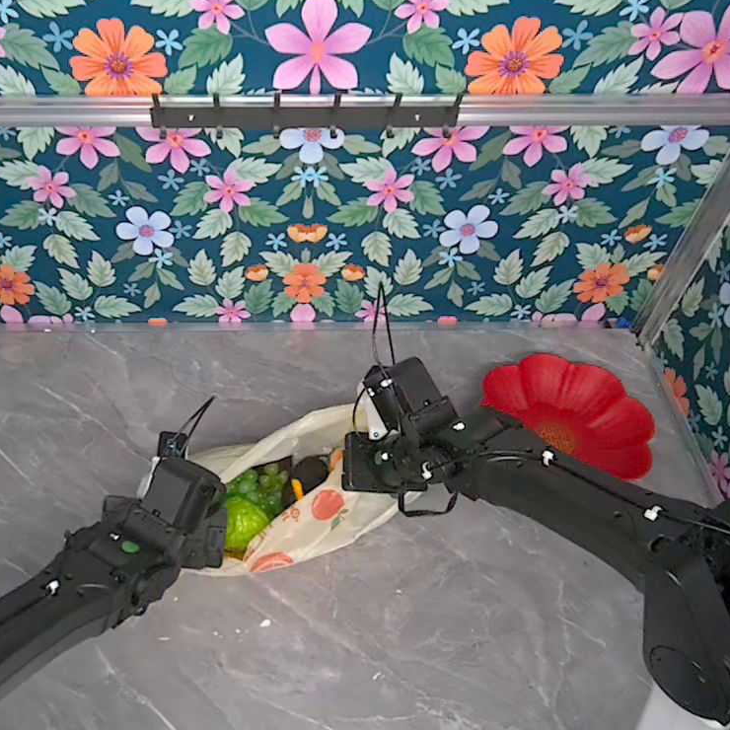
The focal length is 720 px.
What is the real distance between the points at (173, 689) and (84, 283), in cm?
66.2
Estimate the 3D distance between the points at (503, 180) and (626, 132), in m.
0.170
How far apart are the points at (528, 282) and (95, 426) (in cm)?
74.5
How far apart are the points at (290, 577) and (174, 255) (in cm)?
54.1
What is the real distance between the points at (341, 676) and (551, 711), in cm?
24.6
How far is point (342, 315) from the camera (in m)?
1.250
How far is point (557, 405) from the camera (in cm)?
112.5
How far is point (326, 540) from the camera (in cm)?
87.8
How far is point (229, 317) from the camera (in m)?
1.258
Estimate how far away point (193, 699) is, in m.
0.854
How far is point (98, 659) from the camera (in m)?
0.883
